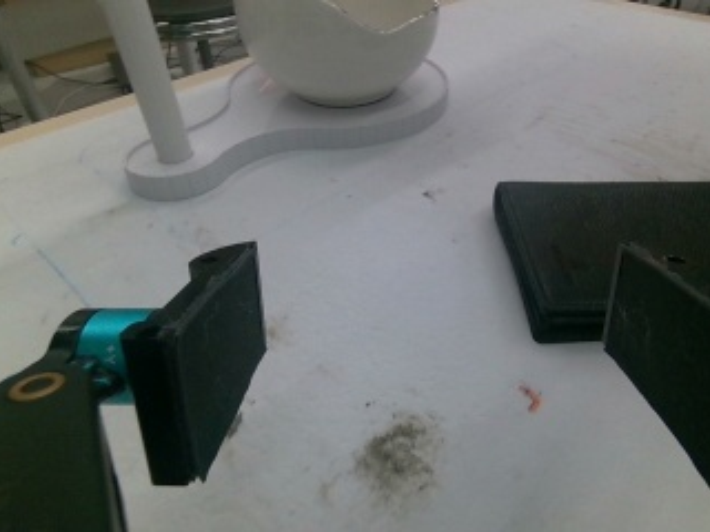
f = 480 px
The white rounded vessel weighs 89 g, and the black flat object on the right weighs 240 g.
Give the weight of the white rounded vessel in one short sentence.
The white rounded vessel weighs 89 g.
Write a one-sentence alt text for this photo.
A gripper's two dark jaws reach over a smudged white tabletop with a black flat object and a white rounded vessel on a curvy base.
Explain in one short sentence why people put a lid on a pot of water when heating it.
A lid traps heat and steam, so the water boils sooner.
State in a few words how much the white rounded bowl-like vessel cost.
Can't tell from the photo.
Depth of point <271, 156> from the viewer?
About 320 millimeters
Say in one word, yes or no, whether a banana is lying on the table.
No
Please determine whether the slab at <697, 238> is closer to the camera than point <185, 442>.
No
